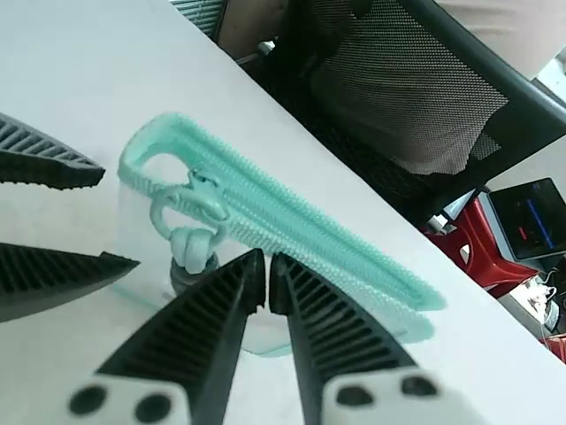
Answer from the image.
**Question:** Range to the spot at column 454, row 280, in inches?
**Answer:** It's 20.3 inches away.

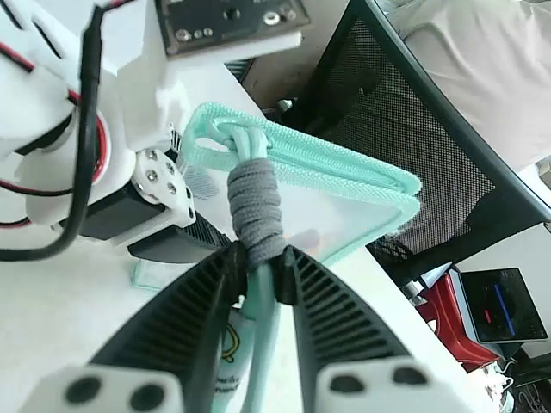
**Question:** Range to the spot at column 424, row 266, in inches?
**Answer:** It's 29.4 inches away.

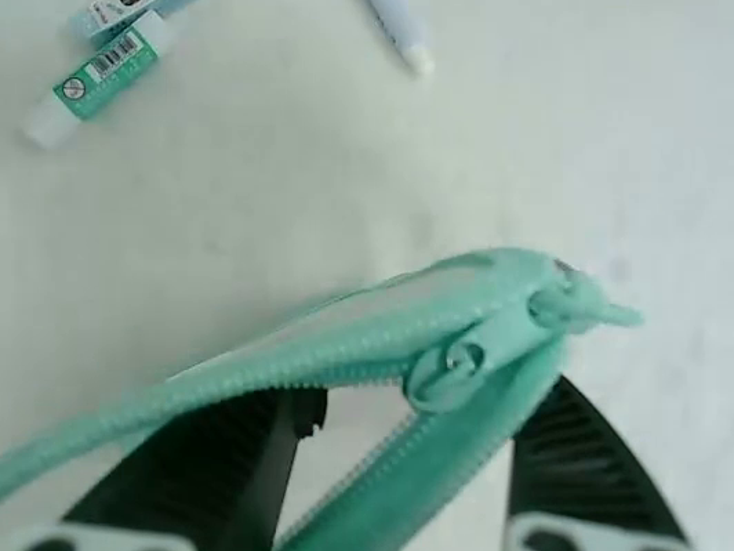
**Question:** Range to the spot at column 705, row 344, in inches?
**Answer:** It's 11.9 inches away.

